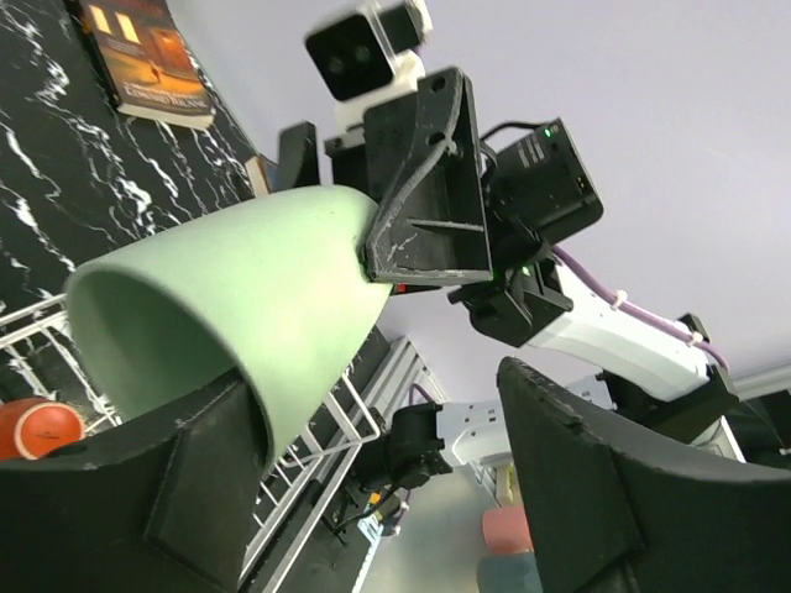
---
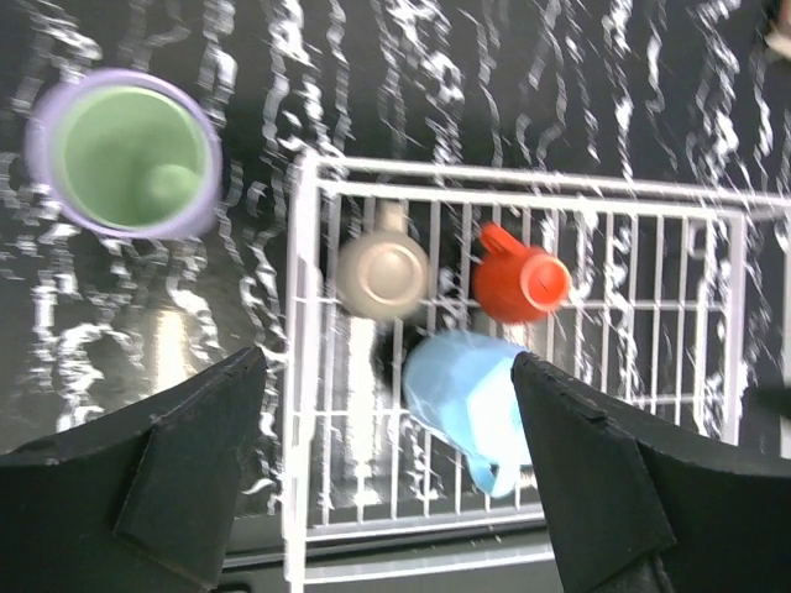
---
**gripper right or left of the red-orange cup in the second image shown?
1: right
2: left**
2

